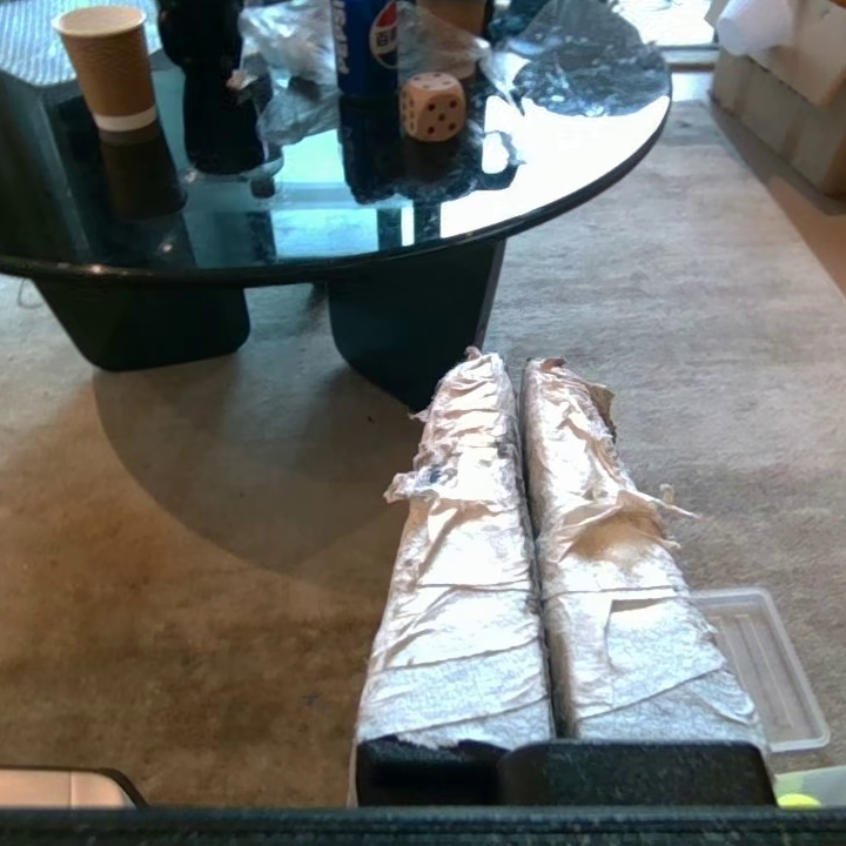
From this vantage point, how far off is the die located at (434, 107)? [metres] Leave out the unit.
0.71

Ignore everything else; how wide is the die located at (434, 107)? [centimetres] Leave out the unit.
6

